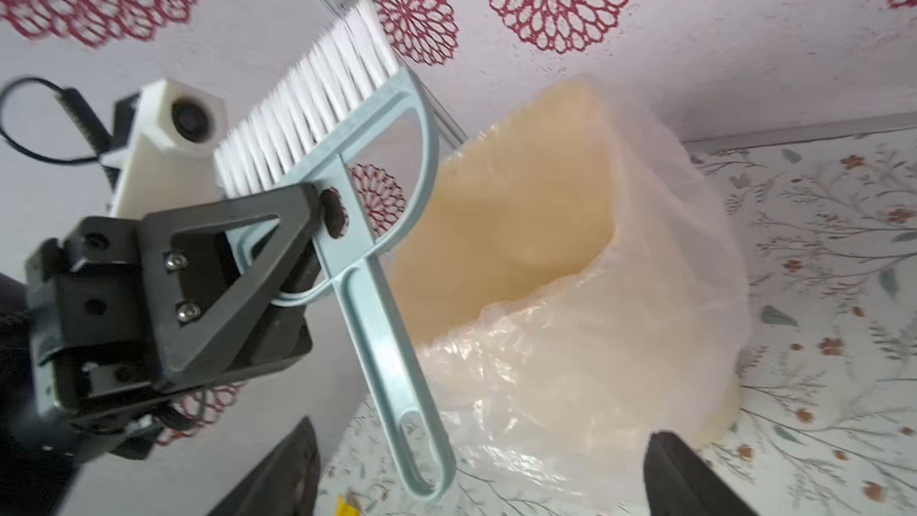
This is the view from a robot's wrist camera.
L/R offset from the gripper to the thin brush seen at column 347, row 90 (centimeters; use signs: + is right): -5.0
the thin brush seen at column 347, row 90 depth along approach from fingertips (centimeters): 10.0
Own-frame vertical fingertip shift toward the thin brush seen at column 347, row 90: up
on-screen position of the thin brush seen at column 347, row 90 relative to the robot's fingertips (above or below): above
